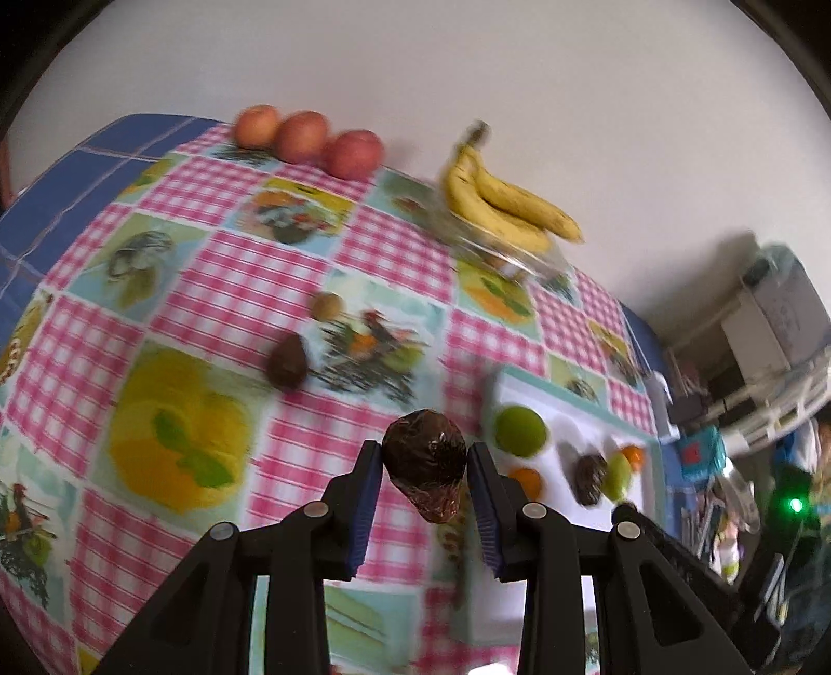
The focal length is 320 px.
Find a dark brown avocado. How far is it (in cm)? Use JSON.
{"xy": [426, 465], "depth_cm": 10.4}
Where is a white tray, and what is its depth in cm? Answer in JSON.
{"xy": [582, 410], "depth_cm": 31.4}
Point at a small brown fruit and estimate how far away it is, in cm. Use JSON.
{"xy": [327, 305], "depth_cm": 23.6}
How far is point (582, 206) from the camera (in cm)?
43.2
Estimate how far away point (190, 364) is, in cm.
18.4
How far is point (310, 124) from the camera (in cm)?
30.1
